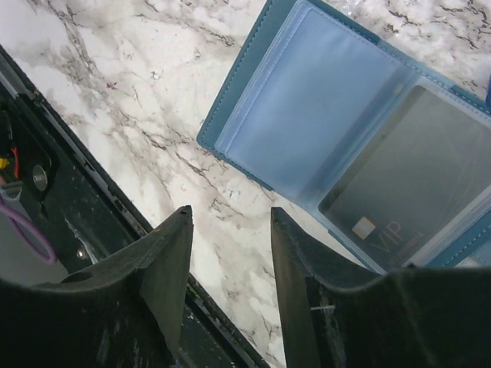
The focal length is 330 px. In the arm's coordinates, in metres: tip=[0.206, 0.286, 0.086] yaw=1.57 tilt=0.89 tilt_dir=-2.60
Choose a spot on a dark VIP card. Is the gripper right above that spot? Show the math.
Dark VIP card: at (415, 186)
Spot straight below the gripper: (285, 191)
Error right in the image: about 0.070 m
Error up in the image: about 0.009 m
Image right, in the arm's axes = (cos(yaw), sin(yaw)) = (cos(1.57), sin(1.57)) = (0.001, 1.000)
Image up, in the arm's axes = (-sin(yaw), cos(yaw)) = (-1.000, 0.001)
Move = error right * image right + error up * image up = 0.070 * (0.001, 1.000) + 0.009 * (-1.000, 0.001) = (-0.009, 0.070) m
New position = tip + move = (0.206, 0.286) + (-0.009, 0.070) = (0.197, 0.356) m
Distance to move = sqrt((-0.009)^2 + 0.070^2) = 0.071 m
Lined up (within 0.02 m)? 0.071 >= 0.02, so no
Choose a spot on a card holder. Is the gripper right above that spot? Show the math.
Card holder: at (307, 110)
Spot straight below the gripper: (285, 191)
Error right in the image: about 0.016 m
Error up in the image: about 0.048 m
Image right, in the arm's axes = (cos(yaw), sin(yaw)) = (cos(1.57), sin(1.57)) = (0.001, 1.000)
Image up, in the arm's axes = (-sin(yaw), cos(yaw)) = (-1.000, 0.001)
Move = error right * image right + error up * image up = 0.016 * (0.001, 1.000) + 0.048 * (-1.000, 0.001) = (-0.048, 0.016) m
New position = tip + move = (0.206, 0.286) + (-0.048, 0.016) = (0.158, 0.302) m
Distance to move = sqrt((-0.048)^2 + 0.016^2) = 0.051 m
Lined up (within 0.02 m)? 0.051 >= 0.02, so no
